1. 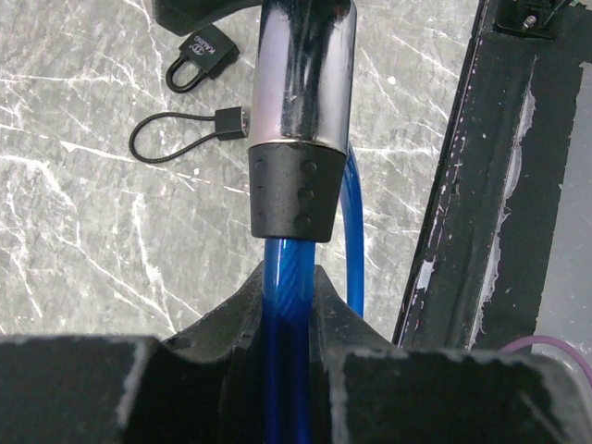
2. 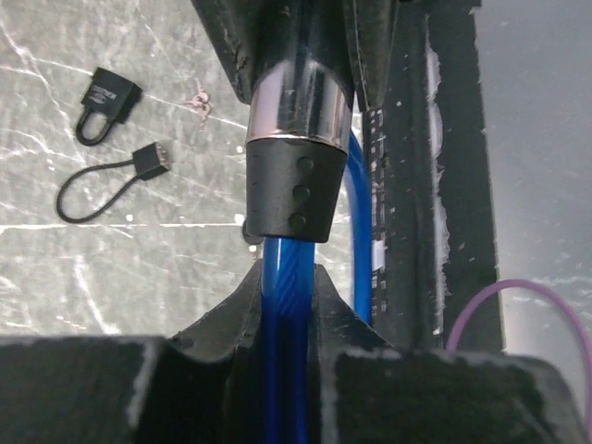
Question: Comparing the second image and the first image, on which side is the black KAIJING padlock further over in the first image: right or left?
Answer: Right.

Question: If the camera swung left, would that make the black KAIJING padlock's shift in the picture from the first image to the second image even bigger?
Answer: No.

